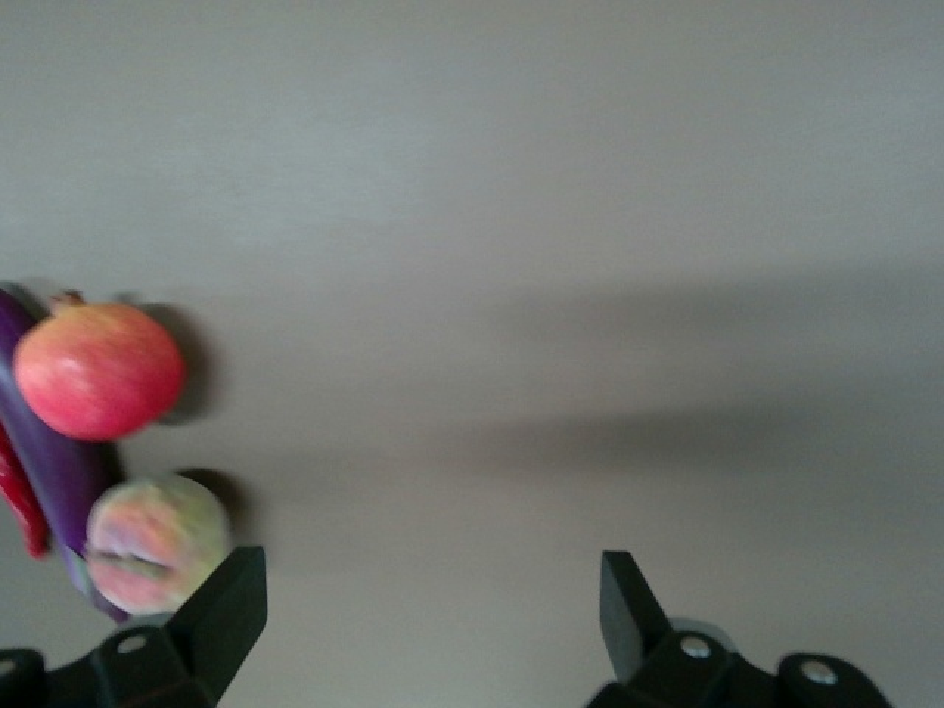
1. Which way should the end effector shift to line up with the peach, left or right? Answer in a sentence.
It's left for the peach.
2. Where does the pomegranate near 99,369 sit relative to the end effector, in its frame, along all three axes, in centimeters? Roughly is fine. Answer in a sentence.
I'd say 18 cm left, 4 cm up and 14 cm forward.
3. Looking at this frame, how far are the fingertips from the chili pepper near 15,486, in centimeters? Roughly is fine. Answer in a sentence.
The fingertips are 36 cm from the chili pepper near 15,486.
4. For the eggplant, what's the left/right correction for the gripper, in centimeters? Roughly is fine. Answer in a sentence.
It's 24 cm left.
